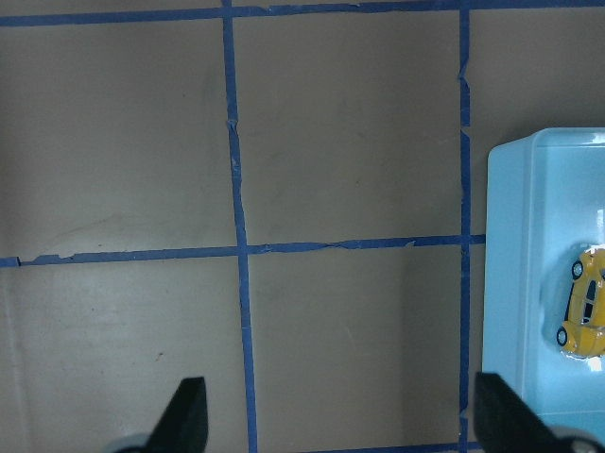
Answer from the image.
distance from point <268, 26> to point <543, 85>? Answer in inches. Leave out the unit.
11.2
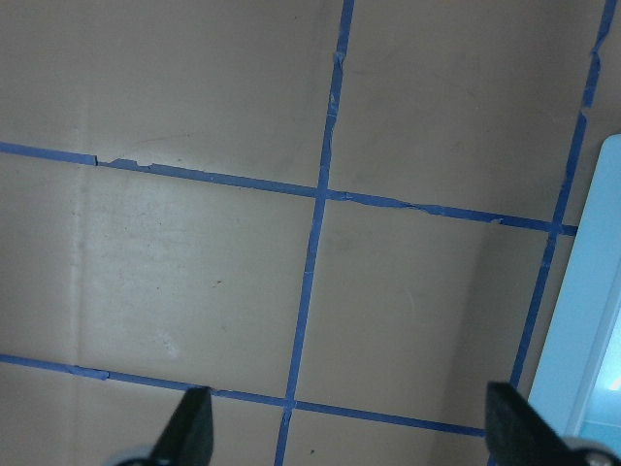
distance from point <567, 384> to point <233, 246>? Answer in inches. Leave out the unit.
13.7
